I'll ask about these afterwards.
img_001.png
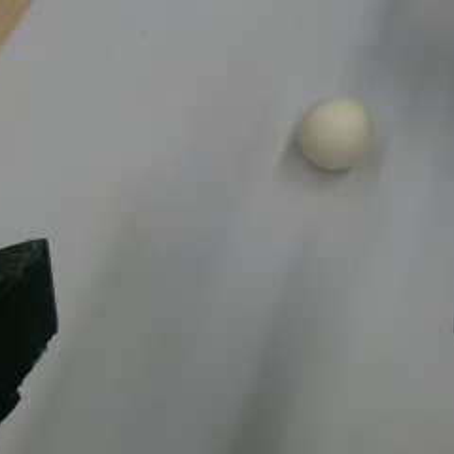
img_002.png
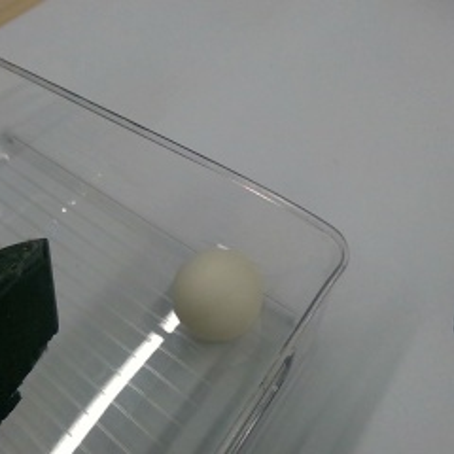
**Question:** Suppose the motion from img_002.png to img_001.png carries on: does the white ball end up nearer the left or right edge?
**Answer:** right

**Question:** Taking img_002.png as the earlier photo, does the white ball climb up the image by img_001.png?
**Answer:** yes

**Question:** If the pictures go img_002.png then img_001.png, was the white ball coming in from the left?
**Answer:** yes

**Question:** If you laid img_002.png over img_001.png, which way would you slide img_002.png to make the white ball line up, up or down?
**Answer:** up

